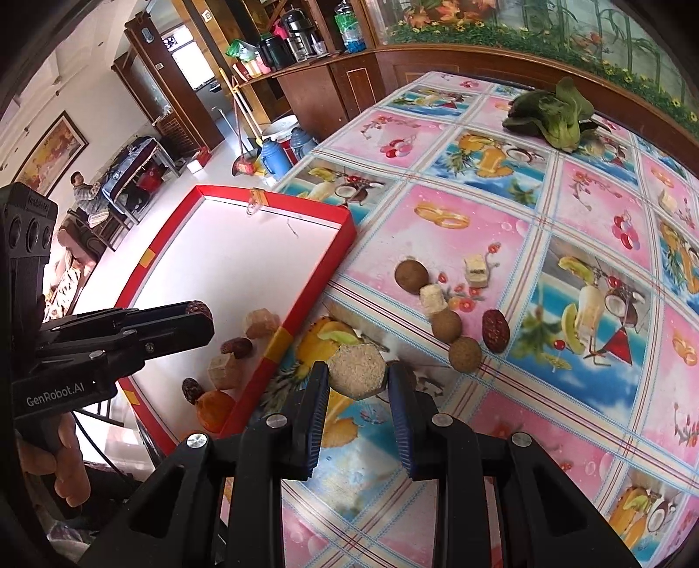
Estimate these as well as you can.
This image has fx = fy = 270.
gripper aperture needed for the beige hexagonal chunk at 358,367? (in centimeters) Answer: 2.4cm.
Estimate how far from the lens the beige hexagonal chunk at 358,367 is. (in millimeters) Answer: 114mm.
